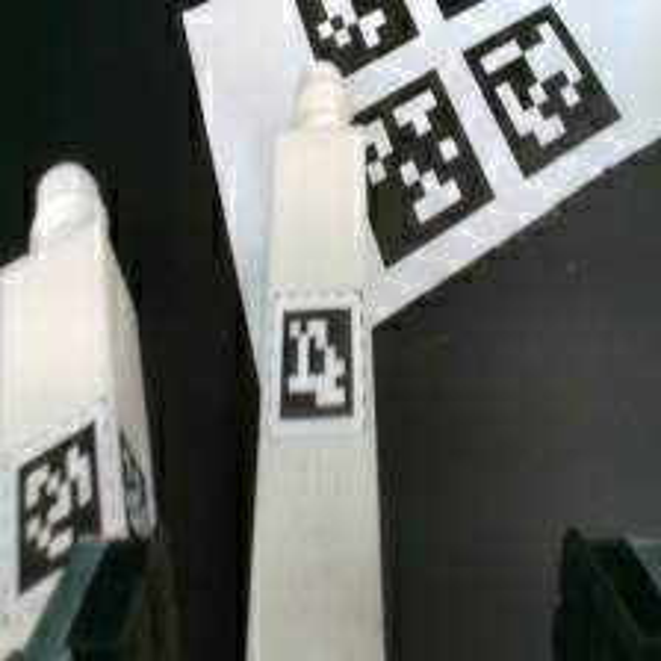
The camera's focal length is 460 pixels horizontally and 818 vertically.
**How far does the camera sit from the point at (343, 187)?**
0.147 m

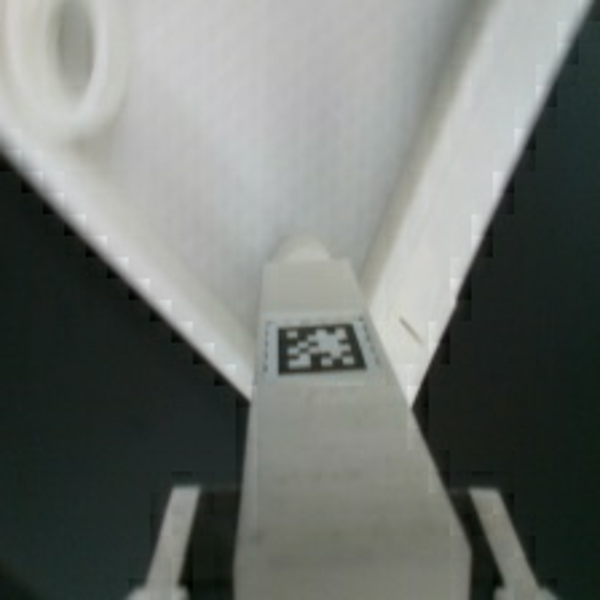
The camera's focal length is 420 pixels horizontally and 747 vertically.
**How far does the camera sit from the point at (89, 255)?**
0.180 m

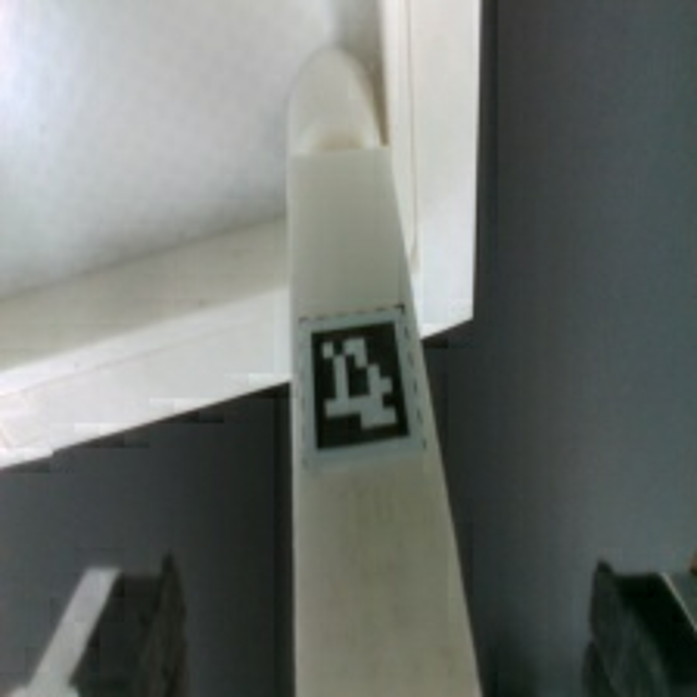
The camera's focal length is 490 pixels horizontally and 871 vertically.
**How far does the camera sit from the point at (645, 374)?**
0.260 m

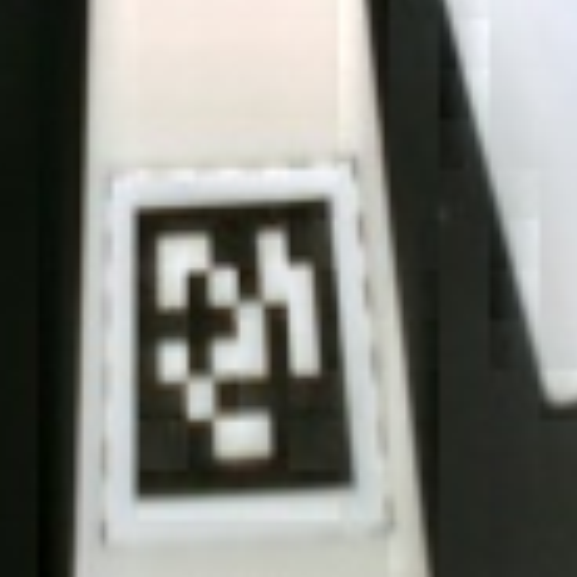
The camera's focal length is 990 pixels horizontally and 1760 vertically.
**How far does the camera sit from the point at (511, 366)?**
0.138 m

